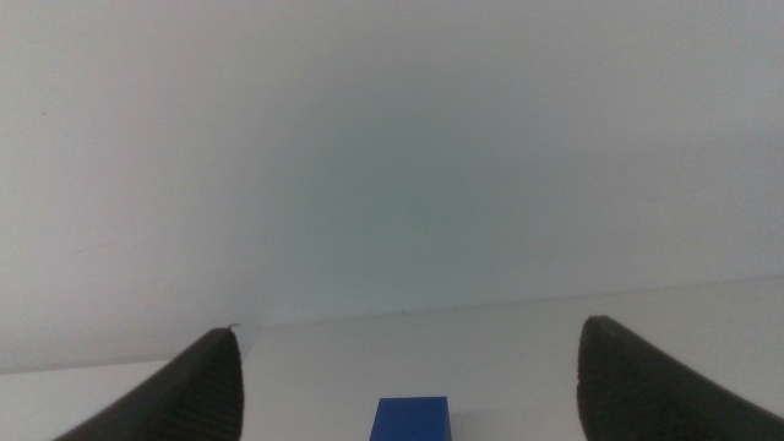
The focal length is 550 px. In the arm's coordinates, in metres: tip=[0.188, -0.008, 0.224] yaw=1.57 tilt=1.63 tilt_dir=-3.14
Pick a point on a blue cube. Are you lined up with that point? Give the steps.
Blue cube: pixel (412, 420)
Going straight down, the gripper lands: below the picture
Gap right in the picture ≈ -0.007 m
Gap up in the picture ≈ 0.219 m
Picture right, in the arm's axes = (cos(yaw), sin(yaw)) = (cos(1.57), sin(1.57)) = (0.001, 1.000)
Picture up, in the arm's axes = (-sin(yaw), cos(yaw)) = (-1.000, 0.001)
Move = gap right × picture right + gap up × picture up = -0.007 × (0.001, 1.000) + 0.219 × (-1.000, 0.001) = (-0.219, -0.007) m
Goal = tip + move = (0.188, -0.008) + (-0.219, -0.007) = (-0.031, -0.015) m
Length of the move = √((-0.219)² + (-0.007)²) = 0.219 m
Lined up (within 0.02 m)? 0.219 ≥ 0.02, so no
